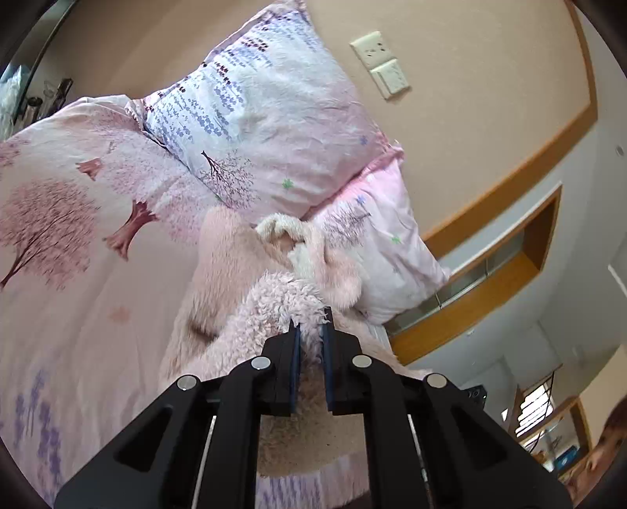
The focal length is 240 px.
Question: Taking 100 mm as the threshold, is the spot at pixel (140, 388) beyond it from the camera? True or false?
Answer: True

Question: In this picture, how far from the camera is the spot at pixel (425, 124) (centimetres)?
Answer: 54.1 cm

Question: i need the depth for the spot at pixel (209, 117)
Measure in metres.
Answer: 0.336 m

